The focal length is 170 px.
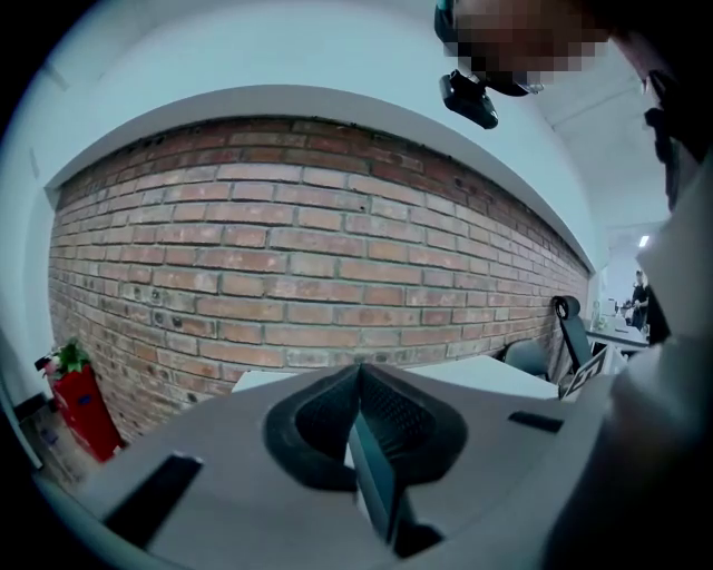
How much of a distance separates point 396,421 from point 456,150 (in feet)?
2.101

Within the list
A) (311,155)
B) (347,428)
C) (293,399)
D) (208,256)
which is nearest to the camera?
(293,399)

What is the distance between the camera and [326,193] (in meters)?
0.387

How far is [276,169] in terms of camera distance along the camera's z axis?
13.97 inches

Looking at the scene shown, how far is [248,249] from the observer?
350 millimetres

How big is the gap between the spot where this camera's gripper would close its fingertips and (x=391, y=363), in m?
0.381

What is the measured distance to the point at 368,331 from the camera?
421mm

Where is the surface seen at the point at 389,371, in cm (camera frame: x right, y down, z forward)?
(1.9, 5.3, 9.4)

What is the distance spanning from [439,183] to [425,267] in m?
0.288

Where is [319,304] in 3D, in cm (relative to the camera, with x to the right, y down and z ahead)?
(-9.2, 4.9, 39.2)

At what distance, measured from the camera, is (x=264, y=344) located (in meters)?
0.363

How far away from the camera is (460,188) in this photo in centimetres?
48.4

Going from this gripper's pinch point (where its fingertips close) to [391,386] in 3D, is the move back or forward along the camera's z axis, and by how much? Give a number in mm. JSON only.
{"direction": "back", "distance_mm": 33}

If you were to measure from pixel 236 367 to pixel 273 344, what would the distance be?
0.408ft

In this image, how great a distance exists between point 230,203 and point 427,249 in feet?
1.760

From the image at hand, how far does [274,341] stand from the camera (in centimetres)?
36.9

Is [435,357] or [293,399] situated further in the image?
[435,357]

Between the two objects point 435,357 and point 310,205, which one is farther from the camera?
point 435,357

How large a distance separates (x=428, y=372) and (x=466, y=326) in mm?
211

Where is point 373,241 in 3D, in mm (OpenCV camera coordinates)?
(40, -109, 418)

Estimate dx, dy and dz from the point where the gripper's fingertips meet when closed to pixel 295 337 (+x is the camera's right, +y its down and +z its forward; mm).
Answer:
(-157, 77, 270)

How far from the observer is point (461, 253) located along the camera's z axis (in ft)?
1.601

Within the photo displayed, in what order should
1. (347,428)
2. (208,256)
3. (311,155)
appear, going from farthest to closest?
(311,155) → (208,256) → (347,428)

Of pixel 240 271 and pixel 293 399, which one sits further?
pixel 240 271

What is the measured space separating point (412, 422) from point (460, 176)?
2.307 ft

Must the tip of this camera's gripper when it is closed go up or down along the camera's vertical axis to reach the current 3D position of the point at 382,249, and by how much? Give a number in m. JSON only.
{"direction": "up", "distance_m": 0.141}

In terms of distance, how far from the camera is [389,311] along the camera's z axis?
433 mm
